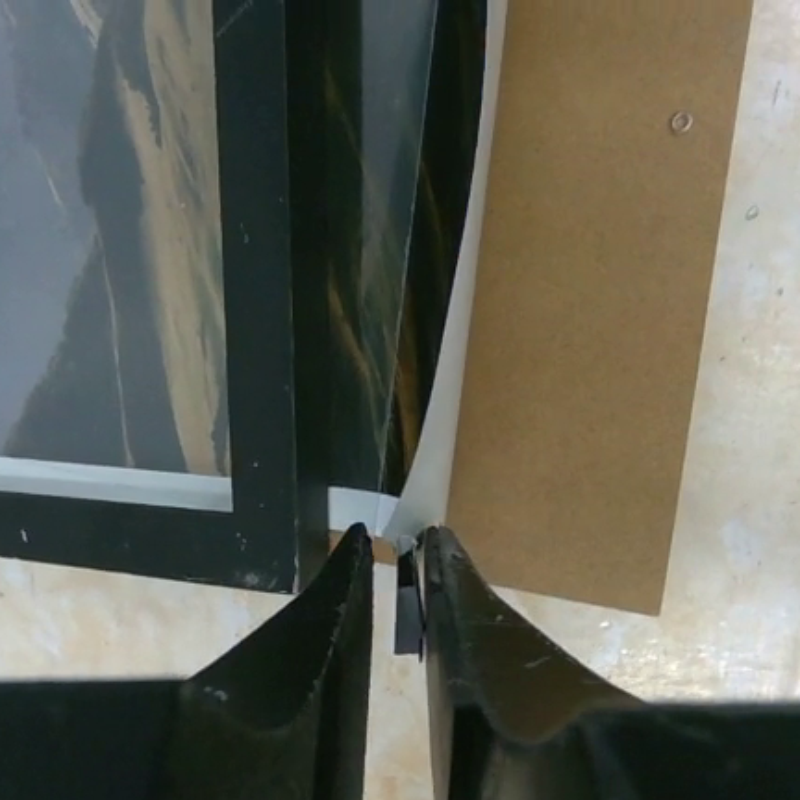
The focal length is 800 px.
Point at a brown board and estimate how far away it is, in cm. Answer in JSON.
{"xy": [608, 165], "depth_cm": 19.7}
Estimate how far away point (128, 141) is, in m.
0.24
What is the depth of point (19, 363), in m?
0.26
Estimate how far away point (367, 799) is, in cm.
25.3
